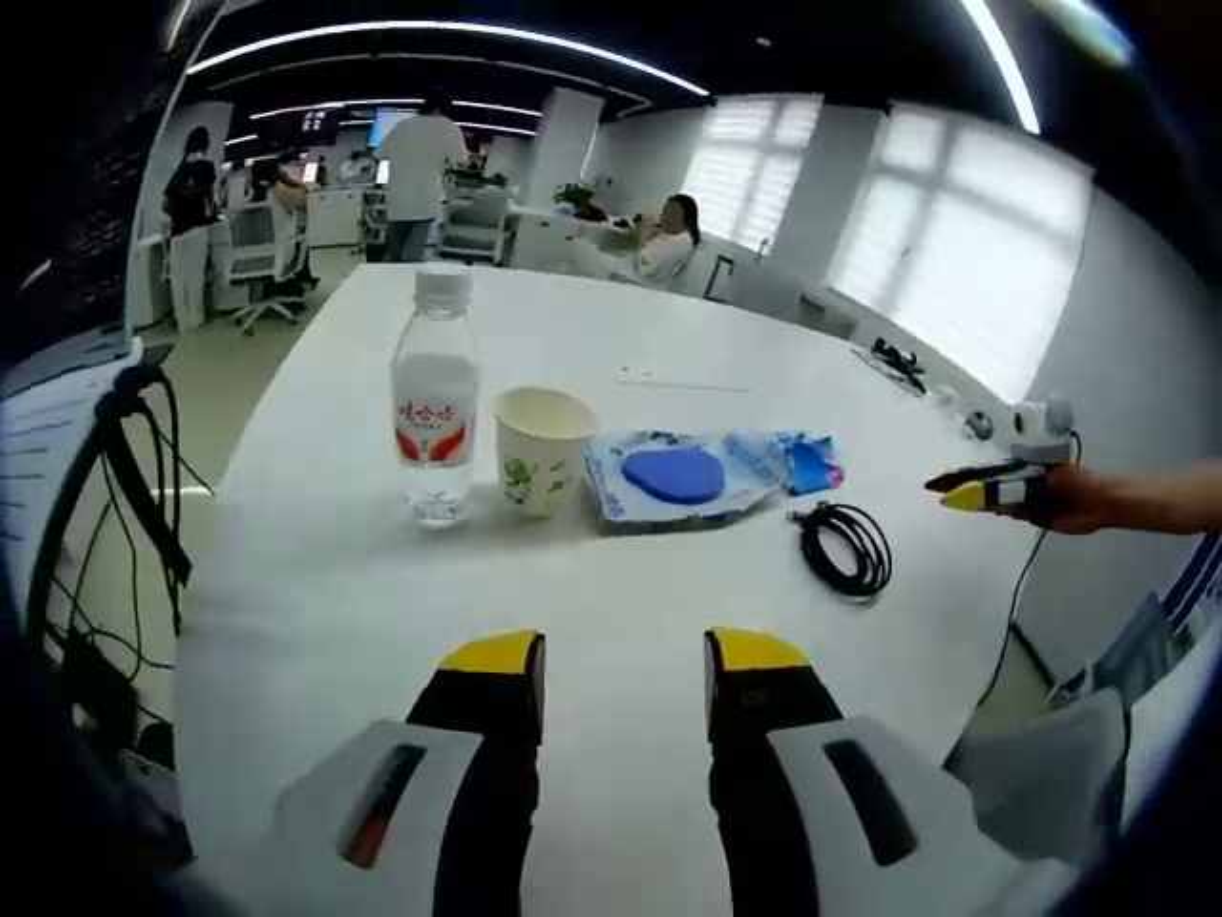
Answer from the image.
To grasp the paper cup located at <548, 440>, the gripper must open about 60 mm.
